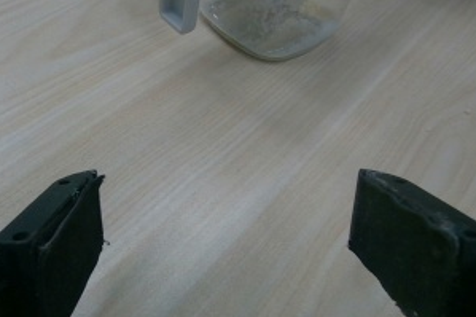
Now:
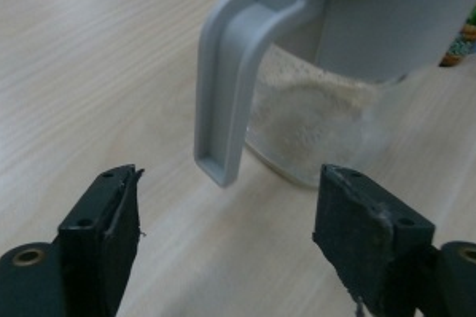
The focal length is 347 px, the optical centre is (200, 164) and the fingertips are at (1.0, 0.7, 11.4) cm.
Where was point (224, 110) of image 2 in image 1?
out of view
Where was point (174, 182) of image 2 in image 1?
[140, 45]
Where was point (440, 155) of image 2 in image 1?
[376, 49]
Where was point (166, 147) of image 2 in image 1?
[136, 20]
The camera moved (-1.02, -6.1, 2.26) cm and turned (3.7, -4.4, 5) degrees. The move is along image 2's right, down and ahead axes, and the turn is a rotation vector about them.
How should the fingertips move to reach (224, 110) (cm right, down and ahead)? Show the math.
In image 1: out of view, so can't triangulate
Estimated depth ~ 13.1 cm
Right of the camera = (x - centre x) * depth / focal length = (224 - 200) * 13.1 / 347 = 0.9 cm
Down from the camera = (y - centre y) * depth / focal length = (110 - 164) * 13.1 / 347 = -2.0 cm
From the fingertips = (right, down, depth) - fingertips = (0.9, -2.0, 13.1) - (1.0, 0.7, 11.4) = (-0.1, -2.7, 1.7) cm
If I closed now, would that point be between the fingertips? no
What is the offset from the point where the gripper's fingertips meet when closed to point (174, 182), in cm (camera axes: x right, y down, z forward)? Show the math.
In image 1: (140, 45)
Lens distortion: small
Without the rotation = (140, 45) rotated by (-3.7, 4.4, -5) degrees = (159, 75)
Disparity in y = 75 - 182 = -107 px
Pixels from centre = 75 - 164 = -89 px
Depth = (focal length * move down - pixels from centre * move ahead) / disparity = (347 * (-6.1) - (-89) * 2.26) / (-107) = (-2116.7 - (-201.14)) / (-107) = -1915.56 / (-107) = 17.9 cm
Right of the camera = (x - centre x) * depth / focal length = (174 - 200) * 17.9 / 347 = -1.3 cm
Down from the camera = (y - centre y) * depth / focal length = (182 - 164) * 17.9 / 347 = 0.9 cm
From the fingertips = (right, down, depth) - fingertips = (-1.3, 0.9, 17.9) - (1.0, 0.7, 11.4) = (-2.3, 0.2, 6.5) cm
If I closed now, would that point be between the fingertips? no
